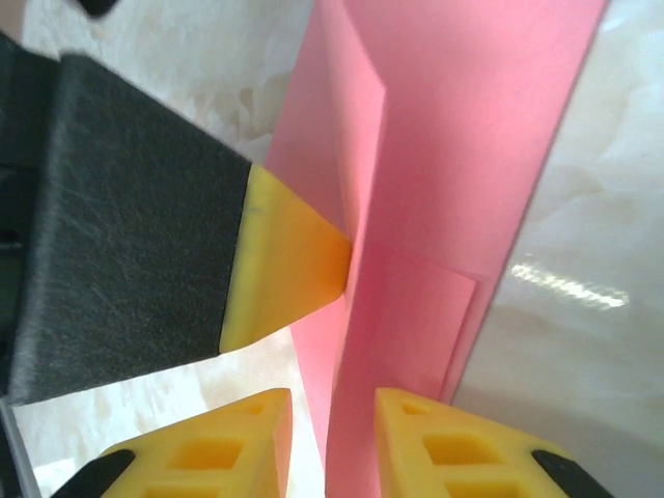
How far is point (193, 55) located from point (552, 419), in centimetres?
20
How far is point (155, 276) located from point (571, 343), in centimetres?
8
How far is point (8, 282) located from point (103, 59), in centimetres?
27
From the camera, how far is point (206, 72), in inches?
7
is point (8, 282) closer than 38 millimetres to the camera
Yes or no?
No.
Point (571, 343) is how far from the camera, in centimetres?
8
